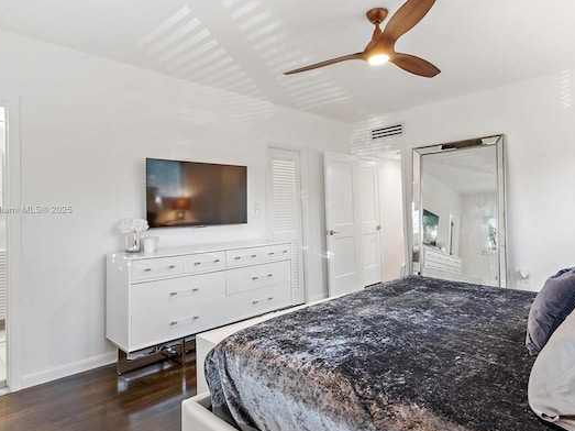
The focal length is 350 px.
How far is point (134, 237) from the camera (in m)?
2.95
